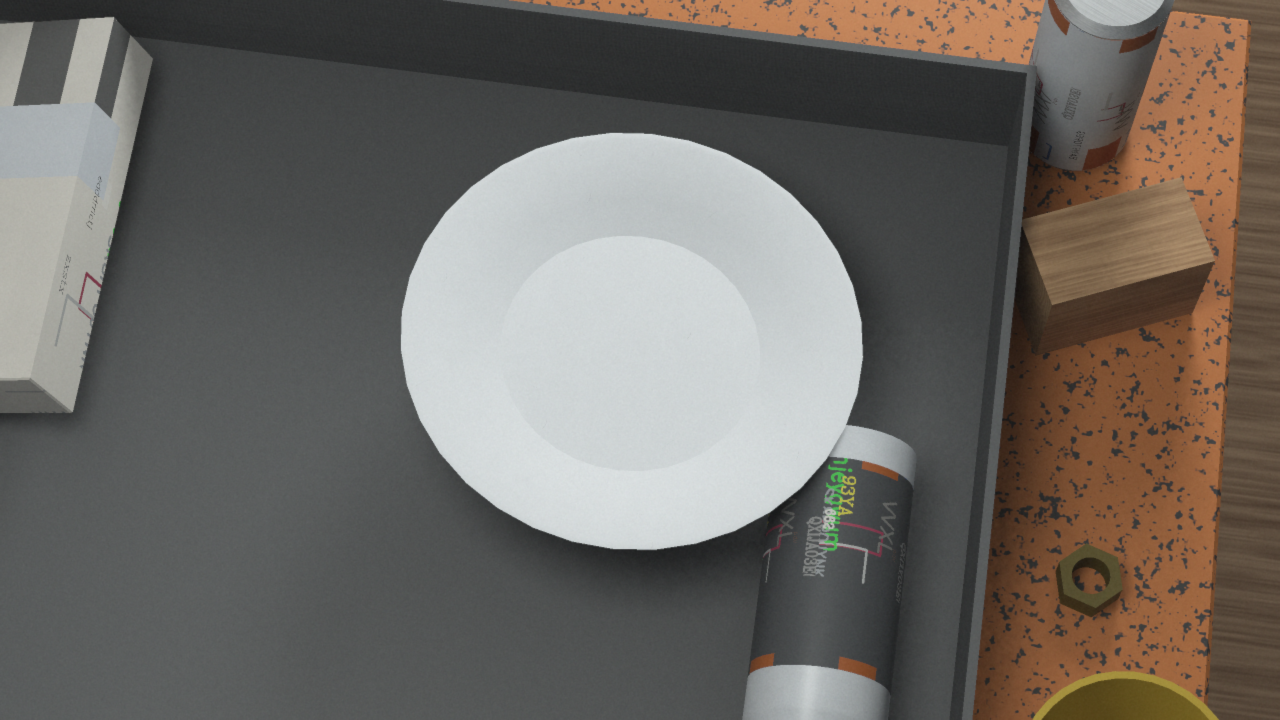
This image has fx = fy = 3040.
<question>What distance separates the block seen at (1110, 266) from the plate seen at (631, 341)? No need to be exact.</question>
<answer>Just about 0.2 meters.</answer>
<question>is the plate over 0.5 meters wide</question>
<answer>no</answer>
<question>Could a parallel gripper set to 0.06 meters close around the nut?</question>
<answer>yes</answer>
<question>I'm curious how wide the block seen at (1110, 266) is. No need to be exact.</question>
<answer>Roughly 0.1 meters.</answer>
